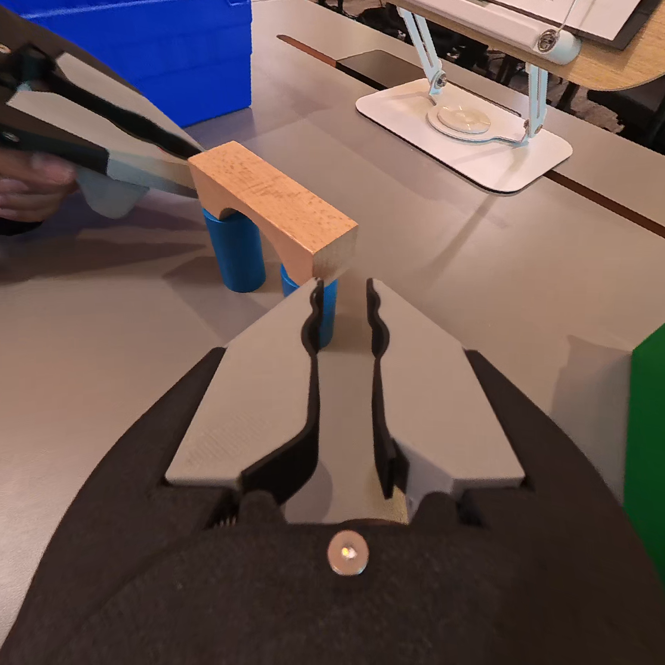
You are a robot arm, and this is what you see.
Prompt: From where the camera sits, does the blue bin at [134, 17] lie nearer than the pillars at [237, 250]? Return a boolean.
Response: False

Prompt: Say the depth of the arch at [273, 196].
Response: About 16.0 cm.

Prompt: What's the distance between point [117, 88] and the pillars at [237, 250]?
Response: About 11.7 cm.

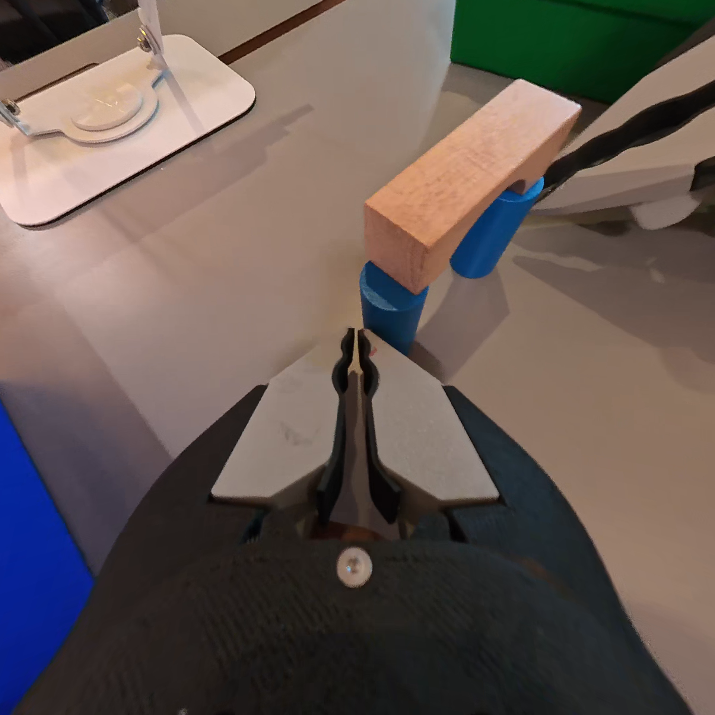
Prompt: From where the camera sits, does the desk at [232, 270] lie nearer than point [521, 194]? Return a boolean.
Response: False

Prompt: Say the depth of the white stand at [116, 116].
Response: About 25.4 cm.

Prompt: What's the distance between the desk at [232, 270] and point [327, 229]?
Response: About 7.2 cm.

